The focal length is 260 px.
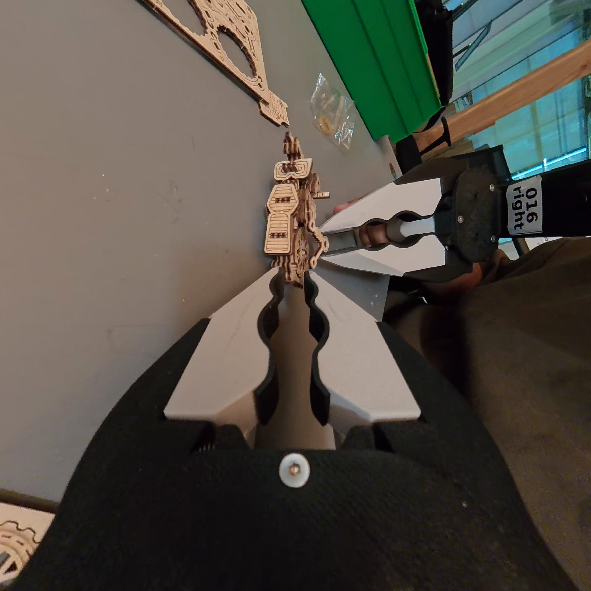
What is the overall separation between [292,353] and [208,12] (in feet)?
0.743

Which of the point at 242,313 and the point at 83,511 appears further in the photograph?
the point at 242,313

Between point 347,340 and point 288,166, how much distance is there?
12.2 centimetres

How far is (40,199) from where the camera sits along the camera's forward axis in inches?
3.44

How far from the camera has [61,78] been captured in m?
0.099

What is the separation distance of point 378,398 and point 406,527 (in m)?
0.028

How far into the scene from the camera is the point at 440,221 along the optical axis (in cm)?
20.1

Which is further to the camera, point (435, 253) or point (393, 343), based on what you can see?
point (435, 253)

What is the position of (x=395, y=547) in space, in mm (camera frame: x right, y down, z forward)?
(16, 40, 41)

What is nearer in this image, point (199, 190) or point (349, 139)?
point (199, 190)

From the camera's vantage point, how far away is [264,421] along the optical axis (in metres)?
0.077

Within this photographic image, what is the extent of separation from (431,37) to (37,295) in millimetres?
1748

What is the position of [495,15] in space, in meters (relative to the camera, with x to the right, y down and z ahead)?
(3.217, -4.508, 4.033)

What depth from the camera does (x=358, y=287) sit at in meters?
0.263

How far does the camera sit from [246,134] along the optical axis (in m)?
0.178

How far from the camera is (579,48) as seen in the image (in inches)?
66.71

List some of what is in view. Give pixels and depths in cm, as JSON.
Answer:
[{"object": "table", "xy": [92, 238], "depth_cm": 9.6}, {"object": "plastic bag", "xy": [333, 113], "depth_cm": 28.5}, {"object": "green box", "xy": [373, 57], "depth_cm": 33.7}, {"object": "model", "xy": [284, 218], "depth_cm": 15.2}]

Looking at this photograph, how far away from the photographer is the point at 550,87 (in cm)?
184.5
